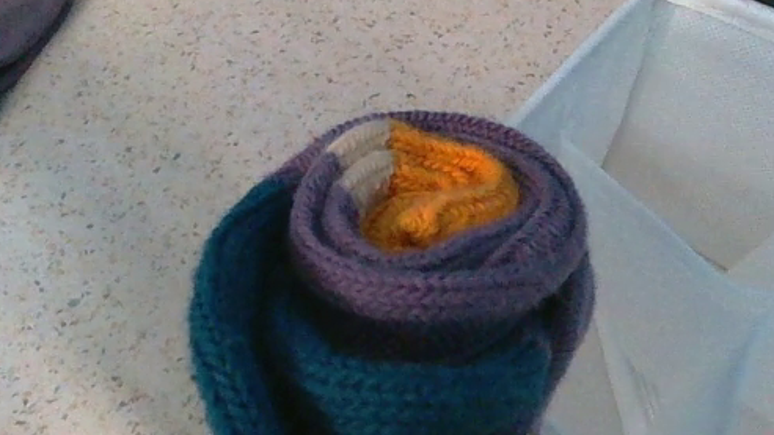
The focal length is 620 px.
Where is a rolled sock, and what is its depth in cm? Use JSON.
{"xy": [404, 300], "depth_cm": 5.9}
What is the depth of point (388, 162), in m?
0.08
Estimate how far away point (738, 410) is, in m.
0.22
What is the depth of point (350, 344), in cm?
6.2
